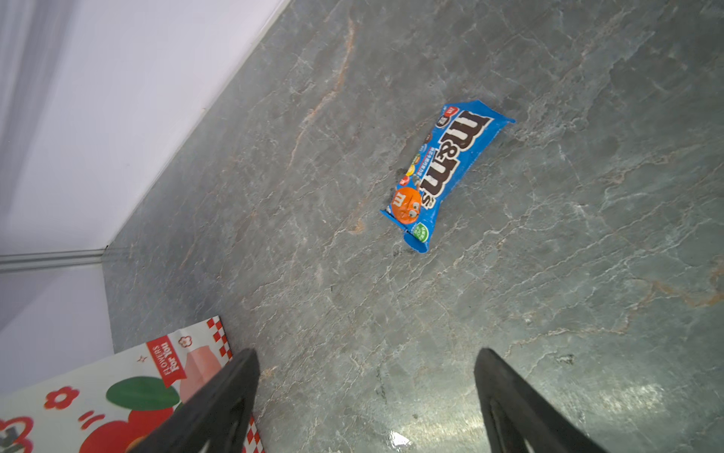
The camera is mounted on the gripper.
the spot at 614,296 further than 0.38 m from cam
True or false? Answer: false
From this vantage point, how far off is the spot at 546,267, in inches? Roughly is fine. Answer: Approximately 8 in.
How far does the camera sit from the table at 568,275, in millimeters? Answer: Close to 188 mm.
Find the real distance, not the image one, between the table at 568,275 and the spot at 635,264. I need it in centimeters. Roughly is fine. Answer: ~4 cm
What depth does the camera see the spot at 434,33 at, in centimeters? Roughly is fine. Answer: The camera is 24 cm from the spot at 434,33.
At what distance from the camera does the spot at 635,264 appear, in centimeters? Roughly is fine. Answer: Maybe 17 cm.
